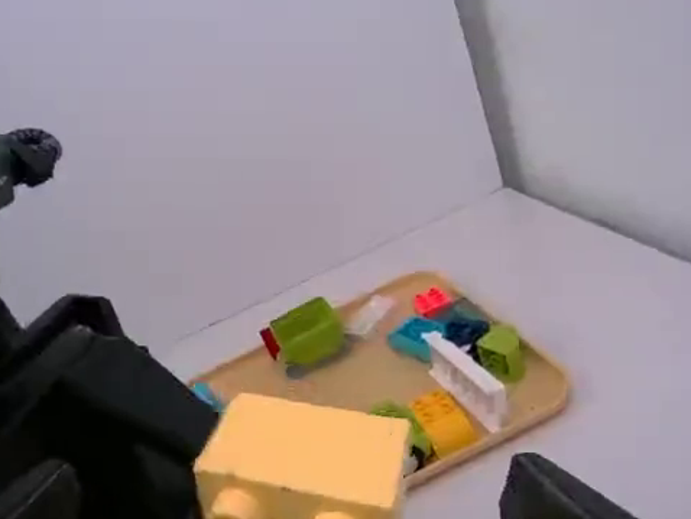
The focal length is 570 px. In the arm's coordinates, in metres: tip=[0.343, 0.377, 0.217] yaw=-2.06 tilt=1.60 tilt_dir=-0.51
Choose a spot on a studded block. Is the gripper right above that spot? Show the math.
Studded block: pixel (302, 482)
Going straight down, the gripper lands at: (293, 487)
Gap right in the picture ≈ 0.004 m
Gap up in the picture ≈ -0.007 m
Picture right, in the arm's axes = (cos(yaw), sin(yaw)) = (cos(-2.06), sin(-2.06)) = (-0.470, -0.883)
Picture up, in the arm's axes = (-sin(yaw), cos(yaw)) = (0.883, -0.470)
Move = gap right × picture right + gap up × picture up = 0.004 × (-0.470, -0.883) + (-0.007) × (0.883, -0.470) = (-0.008, 0.000) m
Target = tip + move = (0.343, 0.377) + (-0.008, 0.000) = (0.335, 0.377) m
Distance to move = √((-0.008)² + 0.000²) = 0.008 m
Lined up (within 0.02 m)? 0.008 < 0.02, so yes
